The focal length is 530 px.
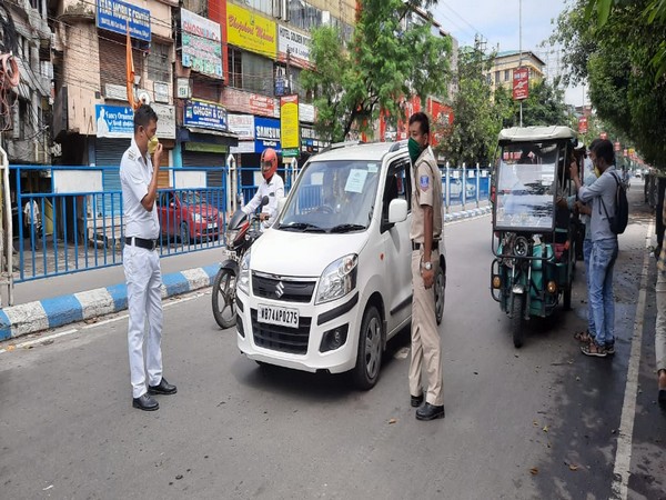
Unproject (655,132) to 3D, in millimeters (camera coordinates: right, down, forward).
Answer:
(5106, -1854, 8469)

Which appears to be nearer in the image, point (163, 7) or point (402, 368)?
point (402, 368)

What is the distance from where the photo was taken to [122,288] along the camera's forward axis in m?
7.74

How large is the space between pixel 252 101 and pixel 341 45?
5.51 metres

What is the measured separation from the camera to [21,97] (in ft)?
53.8

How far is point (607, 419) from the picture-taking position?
13.4 feet

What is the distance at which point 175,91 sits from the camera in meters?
21.3

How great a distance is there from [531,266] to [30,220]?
6.77 meters

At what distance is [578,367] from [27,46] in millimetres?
17870

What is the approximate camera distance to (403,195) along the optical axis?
5.55 m

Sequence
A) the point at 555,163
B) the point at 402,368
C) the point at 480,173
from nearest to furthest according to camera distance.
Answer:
the point at 402,368, the point at 555,163, the point at 480,173

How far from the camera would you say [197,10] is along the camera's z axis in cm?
2206

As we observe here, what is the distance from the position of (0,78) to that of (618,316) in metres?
13.6

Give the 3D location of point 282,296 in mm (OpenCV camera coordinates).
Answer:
(-400, 365, 4234)

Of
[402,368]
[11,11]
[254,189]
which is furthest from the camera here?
[11,11]

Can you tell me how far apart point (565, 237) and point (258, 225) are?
14.2 feet

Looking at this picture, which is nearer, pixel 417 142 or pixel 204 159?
pixel 417 142

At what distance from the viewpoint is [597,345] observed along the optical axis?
18.0 ft

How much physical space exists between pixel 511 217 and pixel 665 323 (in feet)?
7.63

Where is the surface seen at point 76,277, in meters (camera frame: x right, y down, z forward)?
(-4.13, 0.44, 8.59)

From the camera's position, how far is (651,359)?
213 inches

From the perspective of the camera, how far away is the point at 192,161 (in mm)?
22516

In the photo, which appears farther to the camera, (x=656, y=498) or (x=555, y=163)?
(x=555, y=163)
